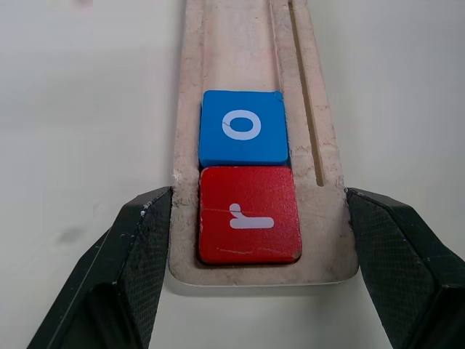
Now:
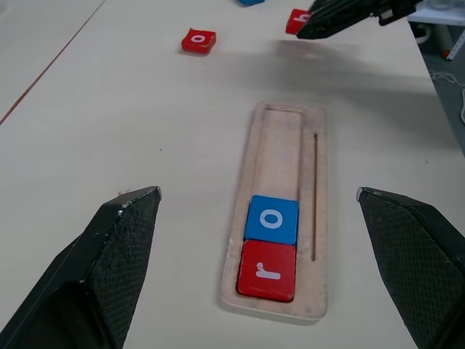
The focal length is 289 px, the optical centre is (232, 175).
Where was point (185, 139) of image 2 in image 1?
out of view
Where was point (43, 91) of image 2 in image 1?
out of view
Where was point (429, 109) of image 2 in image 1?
out of view
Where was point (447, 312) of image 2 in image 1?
on the gripper
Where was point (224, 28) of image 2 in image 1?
out of view
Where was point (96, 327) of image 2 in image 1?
on the gripper
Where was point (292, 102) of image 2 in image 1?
out of view
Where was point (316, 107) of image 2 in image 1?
out of view
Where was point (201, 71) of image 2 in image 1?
out of view
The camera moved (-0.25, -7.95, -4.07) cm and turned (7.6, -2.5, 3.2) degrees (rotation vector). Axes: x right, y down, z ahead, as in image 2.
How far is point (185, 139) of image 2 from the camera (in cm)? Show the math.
Same point in image 1: out of view, so can't triangulate
Estimated depth ≈ 22.5 cm
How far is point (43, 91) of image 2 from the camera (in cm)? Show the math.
Same point in image 1: out of view, so can't triangulate
Estimated depth ≈ 25.4 cm
